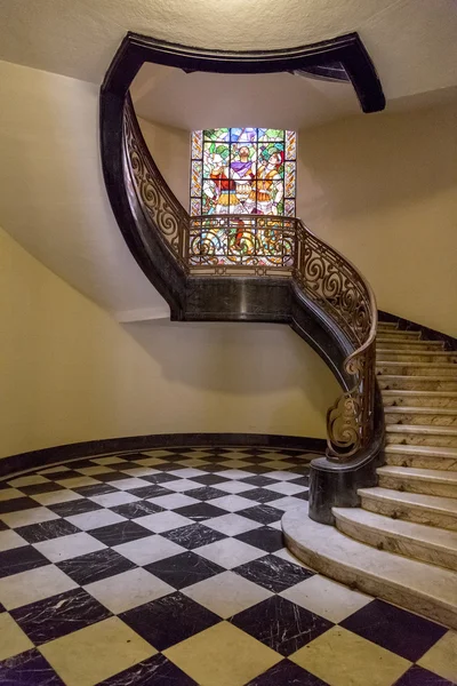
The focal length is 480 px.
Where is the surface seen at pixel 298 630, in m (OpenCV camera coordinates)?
(0.34, 1.39, 2.30)

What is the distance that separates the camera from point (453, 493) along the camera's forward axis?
3.22 meters

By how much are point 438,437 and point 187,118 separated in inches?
225

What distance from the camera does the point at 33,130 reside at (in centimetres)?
373

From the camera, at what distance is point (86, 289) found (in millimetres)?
5656

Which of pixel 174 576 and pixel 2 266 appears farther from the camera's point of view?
pixel 2 266

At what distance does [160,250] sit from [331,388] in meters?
3.13

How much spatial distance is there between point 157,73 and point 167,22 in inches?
161

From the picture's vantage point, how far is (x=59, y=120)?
12.1 ft

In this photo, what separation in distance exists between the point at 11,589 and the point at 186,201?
6093 millimetres

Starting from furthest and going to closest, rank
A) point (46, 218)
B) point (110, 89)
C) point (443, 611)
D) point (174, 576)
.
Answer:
point (46, 218)
point (110, 89)
point (174, 576)
point (443, 611)

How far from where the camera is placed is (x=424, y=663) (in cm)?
206

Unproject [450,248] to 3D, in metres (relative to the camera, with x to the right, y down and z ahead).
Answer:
(2.78, -1.18, 5.96)

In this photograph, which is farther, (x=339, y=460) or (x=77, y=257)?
(x=77, y=257)

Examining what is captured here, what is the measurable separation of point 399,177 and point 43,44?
509 centimetres

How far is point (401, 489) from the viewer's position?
11.1ft

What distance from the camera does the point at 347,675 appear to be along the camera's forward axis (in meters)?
1.98

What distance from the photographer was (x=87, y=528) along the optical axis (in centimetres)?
358

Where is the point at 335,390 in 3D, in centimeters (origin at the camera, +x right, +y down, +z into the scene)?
(150, 66, 667)

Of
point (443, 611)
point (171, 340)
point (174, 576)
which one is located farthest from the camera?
point (171, 340)

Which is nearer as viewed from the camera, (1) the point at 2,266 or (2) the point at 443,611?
(2) the point at 443,611

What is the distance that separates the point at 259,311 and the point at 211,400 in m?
2.05

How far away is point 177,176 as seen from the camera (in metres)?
7.44
